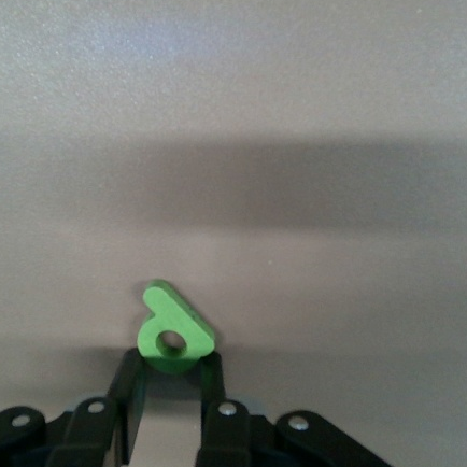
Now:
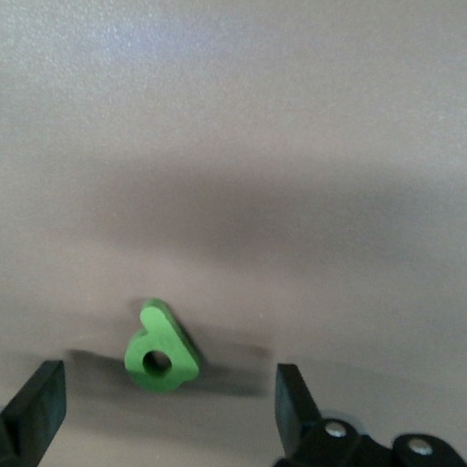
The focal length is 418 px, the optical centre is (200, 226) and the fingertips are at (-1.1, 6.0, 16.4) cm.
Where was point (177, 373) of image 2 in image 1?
[192, 350]
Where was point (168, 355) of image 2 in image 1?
[180, 333]
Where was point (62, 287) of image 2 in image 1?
[66, 279]
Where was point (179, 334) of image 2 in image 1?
[187, 310]
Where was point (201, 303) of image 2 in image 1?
[206, 276]
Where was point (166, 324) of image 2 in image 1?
[171, 303]
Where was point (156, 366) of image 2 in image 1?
[171, 345]
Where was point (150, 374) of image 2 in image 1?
[166, 355]
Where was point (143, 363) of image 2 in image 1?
[157, 344]
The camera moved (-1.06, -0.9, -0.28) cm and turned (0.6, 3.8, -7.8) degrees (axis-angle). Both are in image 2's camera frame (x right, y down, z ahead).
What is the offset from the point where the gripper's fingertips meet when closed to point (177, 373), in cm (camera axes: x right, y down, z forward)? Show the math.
Match in image 1: (192, 350)
Lens distortion: small
Corrected for the turn = (192, 350) rotated by (-0.6, -3.8, 7.8) degrees = (147, 351)
Shift in x = 147 - 177 = -30 px
Pixels from centre = 147 - 200 = -53 px
Depth = (focal length * move right - pixels from centre * move ahead) / shift = (418 * (-1.06) - (-53) * (-0.28)) / (-30) = (-443.08 - 14.84) / (-30) = -457.92 / (-30) = 15.3 cm
Right of the camera = (x - centre x) * depth / focal length = (177 - 200) * 15.3 / 418 = -0.8 cm
Down from the camera = (y - centre y) * depth / focal length = (373 - 226) * 15.3 / 418 = 5.4 cm
Offset = (right, down, depth) - fingertips = (-0.8, 5.4, 15.3) - (-1.1, 6.0, 16.4) = (0.3, -0.6, -1.1) cm
Between the fingers? yes
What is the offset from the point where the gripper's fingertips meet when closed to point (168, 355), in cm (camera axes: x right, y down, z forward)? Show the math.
Match in image 1: (180, 333)
Lens distortion: small
Corrected for the turn = (180, 333) rotated by (-0.6, -3.8, 7.8) degrees = (137, 333)
Shift in x = 137 - 168 = -31 px
Pixels from centre = 137 - 200 = -63 px
Depth = (focal length * move right - pixels from centre * move ahead) / shift = (418 * (-1.06) - (-63) * (-0.28)) / (-31) = (-443.08 - 17.64) / (-31) = -460.72 / (-31) = 14.9 cm
Right of the camera = (x - centre x) * depth / focal length = (168 - 200) * 14.9 / 418 = -1.1 cm
Down from the camera = (y - centre y) * depth / focal length = (355 - 226) * 14.9 / 418 = 4.6 cm
Offset = (right, down, depth) - fingertips = (-1.1, 4.6, 14.9) - (-1.1, 6.0, 16.4) = (0.0, -1.4, -1.5) cm
Between the fingers? maybe
